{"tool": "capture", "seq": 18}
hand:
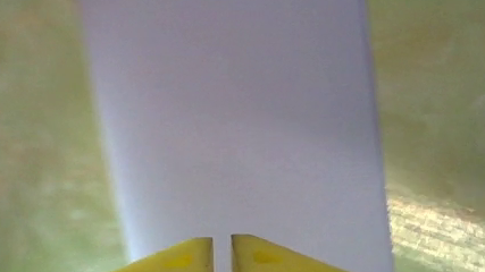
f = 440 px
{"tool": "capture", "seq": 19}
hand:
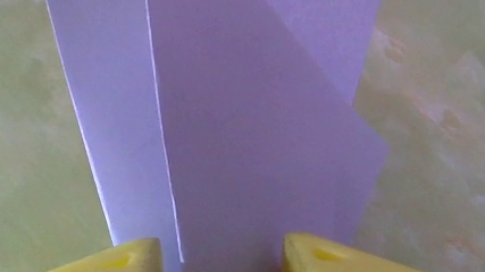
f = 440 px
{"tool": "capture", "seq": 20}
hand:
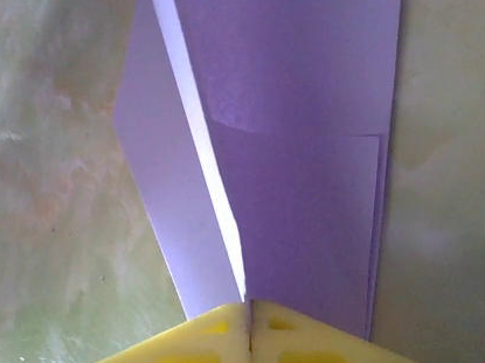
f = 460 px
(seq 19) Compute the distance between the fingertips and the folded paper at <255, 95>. roughly 37 millimeters
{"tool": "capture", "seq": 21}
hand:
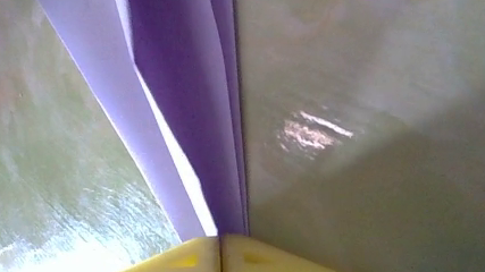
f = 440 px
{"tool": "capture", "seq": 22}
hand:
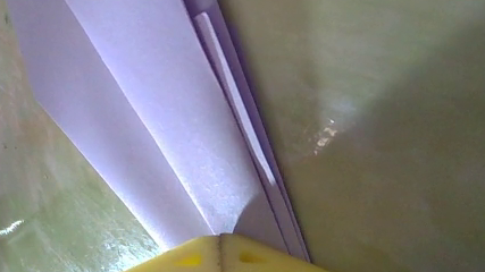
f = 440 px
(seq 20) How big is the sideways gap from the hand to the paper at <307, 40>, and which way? About 14 millimeters right.
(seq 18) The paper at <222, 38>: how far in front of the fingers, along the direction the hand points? Something like 55 millimeters.
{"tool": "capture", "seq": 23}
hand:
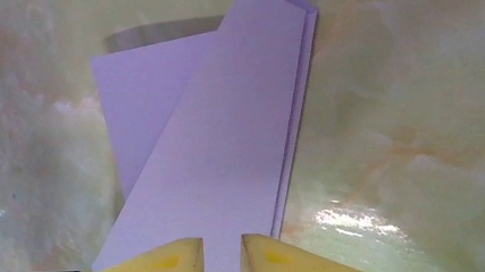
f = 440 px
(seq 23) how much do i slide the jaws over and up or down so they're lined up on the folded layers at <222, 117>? 1 millimeter right and 13 millimeters up.
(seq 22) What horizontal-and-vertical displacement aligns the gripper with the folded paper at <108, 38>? Shift it 27 millimeters left and 38 millimeters up.
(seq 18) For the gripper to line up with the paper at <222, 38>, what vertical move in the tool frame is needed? Offset is 29 millimeters up.
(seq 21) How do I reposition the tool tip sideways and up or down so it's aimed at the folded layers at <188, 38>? Adjust 7 millimeters left and 42 millimeters up.
